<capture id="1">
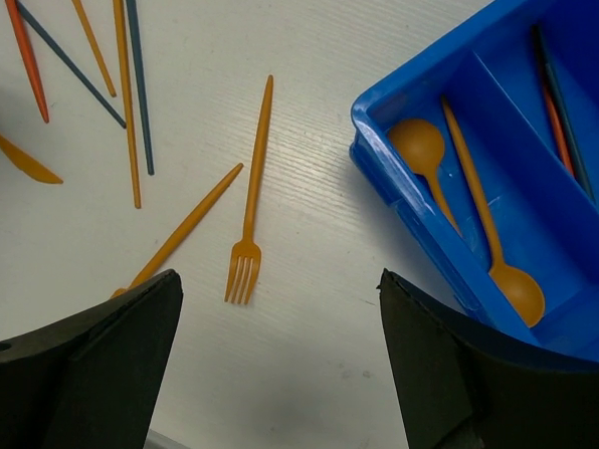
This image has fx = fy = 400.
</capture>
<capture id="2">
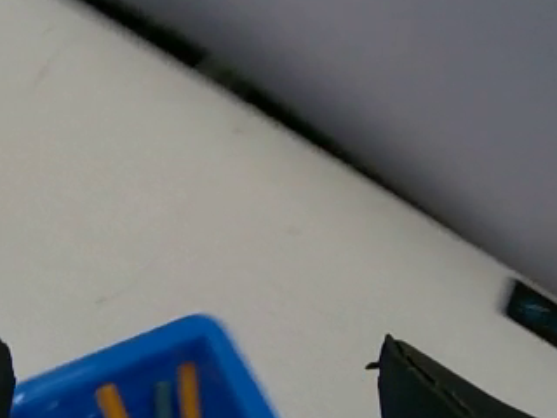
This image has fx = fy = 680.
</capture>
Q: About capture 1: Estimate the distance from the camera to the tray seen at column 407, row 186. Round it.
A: About 21 cm.
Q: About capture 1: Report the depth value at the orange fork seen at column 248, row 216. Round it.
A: 30 cm from the camera.
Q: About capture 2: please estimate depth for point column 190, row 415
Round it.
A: Around 31 cm.
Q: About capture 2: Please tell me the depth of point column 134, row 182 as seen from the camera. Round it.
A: The depth is 43 cm.
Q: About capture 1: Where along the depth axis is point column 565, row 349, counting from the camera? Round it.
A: It's about 23 cm away.
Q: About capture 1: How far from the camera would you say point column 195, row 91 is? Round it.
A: 32 cm.
